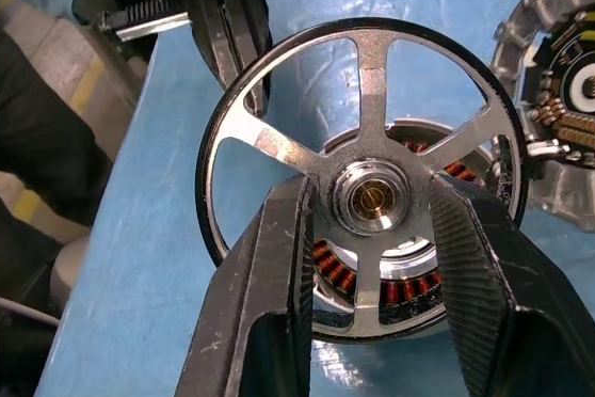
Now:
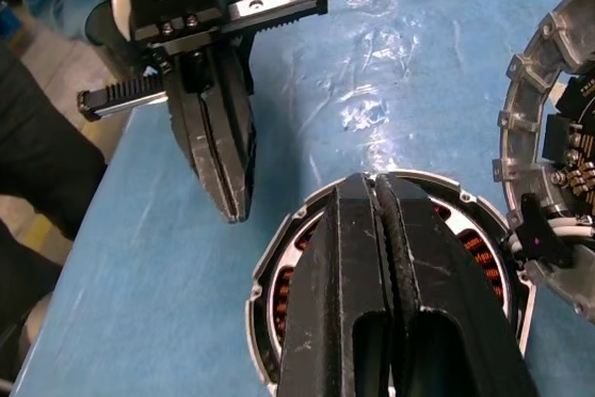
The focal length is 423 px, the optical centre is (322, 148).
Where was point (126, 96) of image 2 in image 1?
moved
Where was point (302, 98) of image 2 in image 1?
[307, 61]
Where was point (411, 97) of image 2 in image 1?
[403, 58]
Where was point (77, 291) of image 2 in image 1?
[117, 221]
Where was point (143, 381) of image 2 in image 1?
[186, 283]
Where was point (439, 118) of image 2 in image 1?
[428, 75]
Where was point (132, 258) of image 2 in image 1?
[165, 193]
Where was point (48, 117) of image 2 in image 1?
[38, 93]
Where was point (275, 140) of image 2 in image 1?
[286, 94]
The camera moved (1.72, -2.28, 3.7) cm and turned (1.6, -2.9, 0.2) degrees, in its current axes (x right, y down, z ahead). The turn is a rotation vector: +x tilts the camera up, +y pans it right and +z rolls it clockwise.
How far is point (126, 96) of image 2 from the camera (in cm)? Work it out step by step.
In image 1: it moved, so can't triangulate
Depth ≈ 18.4 cm
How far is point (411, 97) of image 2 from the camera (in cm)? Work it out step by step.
In image 1: (403, 58)
Lens distortion: small
Without the rotation = (403, 58) rotated by (-1.6, 2.9, -0.2) degrees = (425, 69)
Shift in y = 69 - 97 = -28 px
Pixels from centre = 69 - 148 = -79 px
Depth = (focal length * move down - pixels from centre * move ahead) / shift = (423 * (-2.28) - (-79) * 3.7) / (-28) = (-964.44 - (-292.3)) / (-28) = -672.14 / (-28) = 24.0 cm
